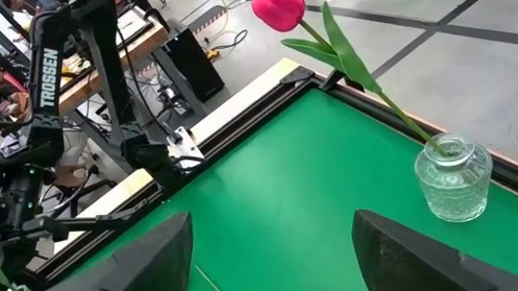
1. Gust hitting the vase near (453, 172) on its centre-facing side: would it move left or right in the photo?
right
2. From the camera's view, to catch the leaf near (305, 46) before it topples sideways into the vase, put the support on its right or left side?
right
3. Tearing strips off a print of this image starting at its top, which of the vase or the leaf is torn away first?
the leaf
